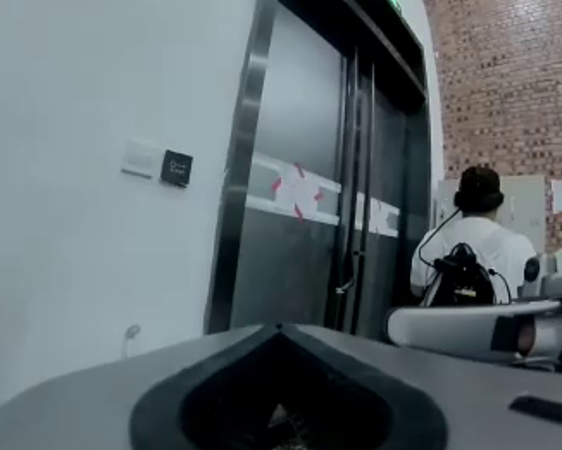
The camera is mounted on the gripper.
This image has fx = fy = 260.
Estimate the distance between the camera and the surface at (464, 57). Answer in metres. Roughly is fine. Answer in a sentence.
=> From where the picture was taken, the surface at (464, 57) is about 2.64m away.
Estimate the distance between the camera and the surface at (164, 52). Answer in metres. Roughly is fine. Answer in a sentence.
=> From where the picture was taken, the surface at (164, 52) is about 0.64m away.
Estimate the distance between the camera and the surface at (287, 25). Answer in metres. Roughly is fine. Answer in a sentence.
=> From where the picture was taken, the surface at (287, 25) is about 1.20m away.
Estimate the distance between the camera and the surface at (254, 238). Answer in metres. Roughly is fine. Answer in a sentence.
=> From where the picture was taken, the surface at (254, 238) is about 1.16m away.
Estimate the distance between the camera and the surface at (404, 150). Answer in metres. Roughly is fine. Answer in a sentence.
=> From where the picture was taken, the surface at (404, 150) is about 2.47m away.
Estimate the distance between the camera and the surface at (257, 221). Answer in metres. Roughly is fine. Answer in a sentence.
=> From where the picture was taken, the surface at (257, 221) is about 1.17m away.
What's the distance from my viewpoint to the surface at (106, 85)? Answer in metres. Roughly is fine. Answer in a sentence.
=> Looking through the camera, the surface at (106, 85) is about 0.54m away.
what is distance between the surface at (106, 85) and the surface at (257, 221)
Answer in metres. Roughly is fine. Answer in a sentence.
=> The segment joining the surface at (106, 85) and the surface at (257, 221) has a length of 0.80m.
